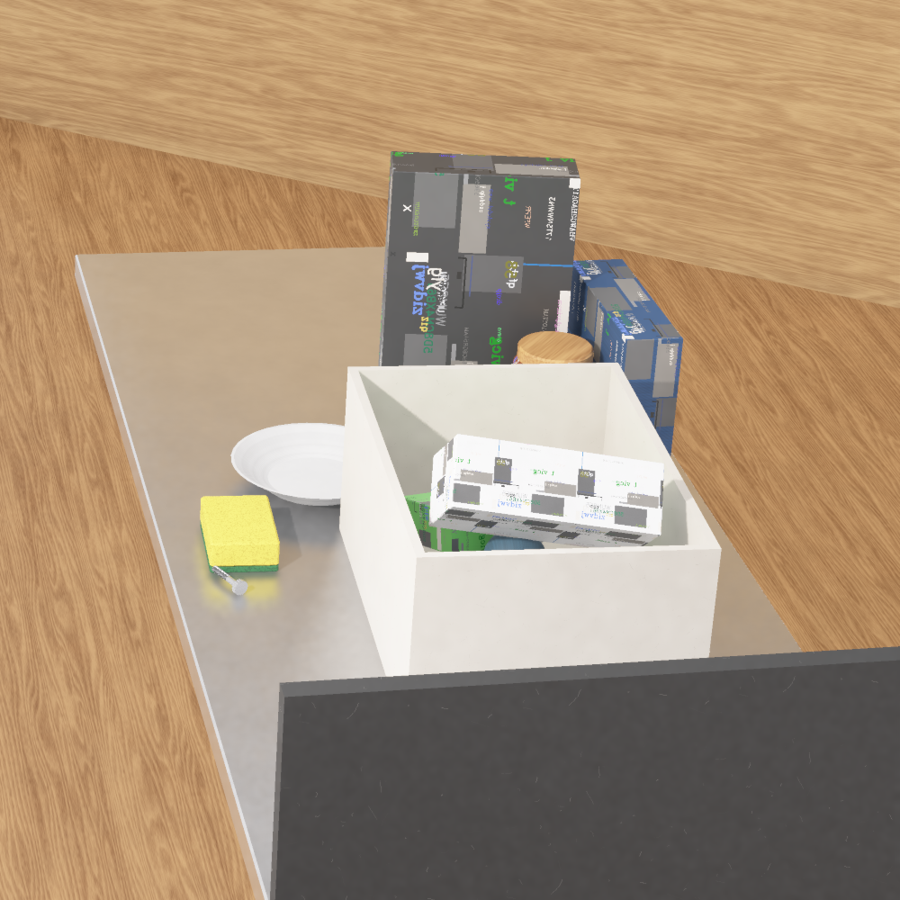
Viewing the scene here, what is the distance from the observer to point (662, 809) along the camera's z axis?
2.225 meters

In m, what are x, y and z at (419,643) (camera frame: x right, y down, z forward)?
(-0.025, 0.162, 2.484)

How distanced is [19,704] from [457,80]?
2.035 metres

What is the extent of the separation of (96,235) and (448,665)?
318.0 centimetres

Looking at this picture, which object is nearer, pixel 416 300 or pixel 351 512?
pixel 351 512

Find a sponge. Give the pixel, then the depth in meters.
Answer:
(239, 534), 2.764 meters

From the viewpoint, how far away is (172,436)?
3013 mm

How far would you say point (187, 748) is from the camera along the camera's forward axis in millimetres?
3946

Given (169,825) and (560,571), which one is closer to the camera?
(560,571)

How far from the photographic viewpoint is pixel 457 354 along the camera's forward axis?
3022mm

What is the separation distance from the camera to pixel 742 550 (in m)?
4.566

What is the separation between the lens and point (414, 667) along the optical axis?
249.3 cm

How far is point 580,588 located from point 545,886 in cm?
33.4

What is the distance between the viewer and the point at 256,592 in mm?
2729

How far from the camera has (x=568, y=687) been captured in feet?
7.080

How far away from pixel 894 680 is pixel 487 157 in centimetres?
94.1

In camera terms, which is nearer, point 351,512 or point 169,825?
point 351,512

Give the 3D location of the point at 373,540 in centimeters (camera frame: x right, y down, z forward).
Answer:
(-6.9, 8.1, 266.1)
